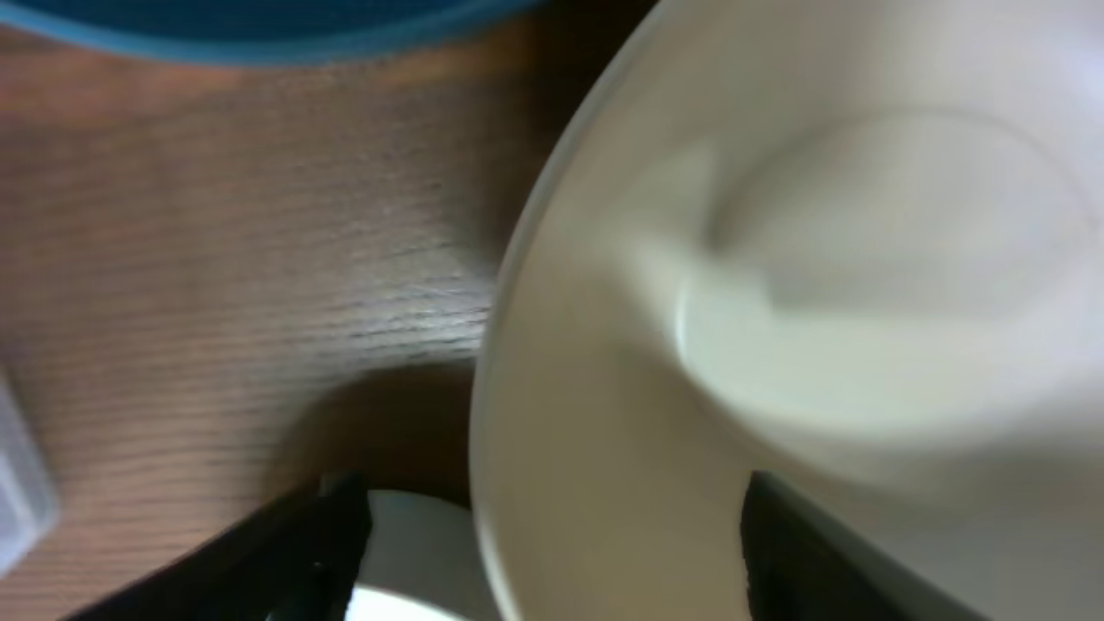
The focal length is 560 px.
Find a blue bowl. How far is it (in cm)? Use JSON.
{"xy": [197, 31], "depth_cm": 12.0}
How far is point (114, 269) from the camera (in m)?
0.141
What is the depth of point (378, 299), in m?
0.139
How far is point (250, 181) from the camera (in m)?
0.131
